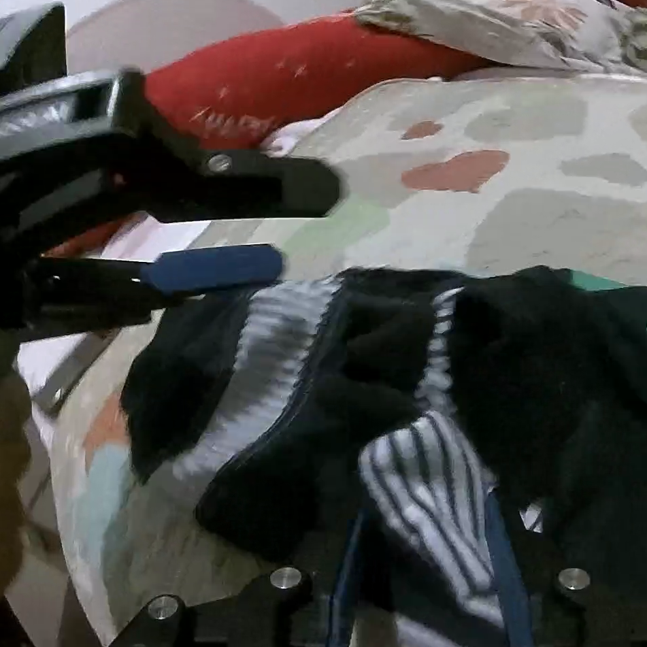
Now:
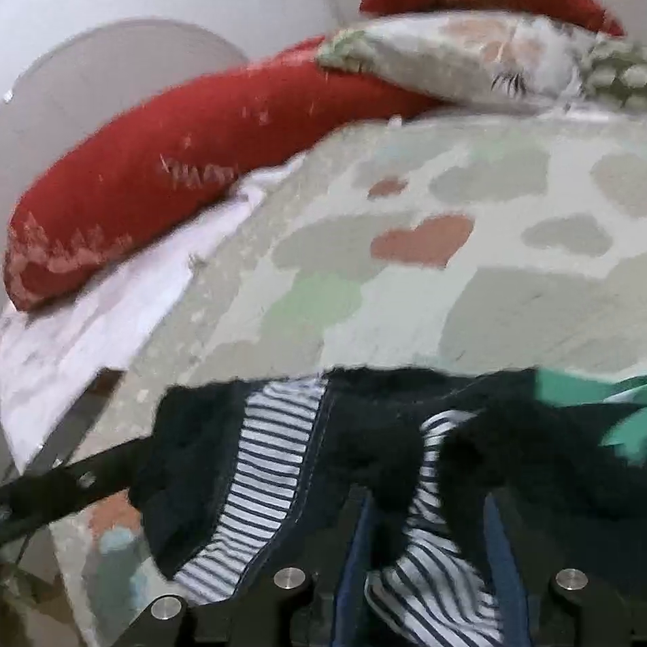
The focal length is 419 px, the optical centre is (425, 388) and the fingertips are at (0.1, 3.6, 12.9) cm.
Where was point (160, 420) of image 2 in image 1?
[161, 329]
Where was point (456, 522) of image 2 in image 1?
[466, 401]
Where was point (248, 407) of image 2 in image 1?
[253, 302]
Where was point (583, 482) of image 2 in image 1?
[622, 372]
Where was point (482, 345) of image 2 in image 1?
[511, 255]
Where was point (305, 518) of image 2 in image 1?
[305, 411]
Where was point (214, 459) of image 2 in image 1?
[212, 358]
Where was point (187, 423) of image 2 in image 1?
[188, 329]
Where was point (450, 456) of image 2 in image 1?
[467, 328]
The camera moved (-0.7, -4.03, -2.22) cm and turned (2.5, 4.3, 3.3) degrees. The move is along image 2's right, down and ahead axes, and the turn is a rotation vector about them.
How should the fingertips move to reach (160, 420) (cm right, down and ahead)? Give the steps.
Match in image 1: (161, 329)
Lens distortion: too large to triangulate
Depth: about 23.0 cm
Right of the camera: about -17.1 cm
Down from the camera: about 2.0 cm
Offset = (right, down, depth) - fingertips = (-17.1, 2.0, 23.0) - (0.1, 3.6, 12.9) = (-17.2, -1.6, 10.1) cm
Between the fingers? no
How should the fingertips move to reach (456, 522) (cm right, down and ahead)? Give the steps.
Match in image 1: (466, 401)
Lens distortion: small
Without the rotation = (466, 401) rotated by (-2.5, -4.3, -3.3) degrees = (436, 418)
Parallax in y = 418 - 522 = -104 px
Pixels from centre = 418 - 388 = 30 px
Depth = (focal length * move down - pixels from centre * move ahead) / parallax = (419 * (-4.03) - 30 * (-2.22)) / (-104) = (-1688.57 - (-66.6)) / (-104) = -1621.97 / (-104) = 15.6 cm
Right of the camera: about 1.2 cm
Down from the camera: about 5.2 cm
Offset = (right, down, depth) - fingertips = (1.2, 5.2, 15.6) - (0.1, 3.6, 12.9) = (1.1, 1.6, 2.7) cm
Between the fingers? no
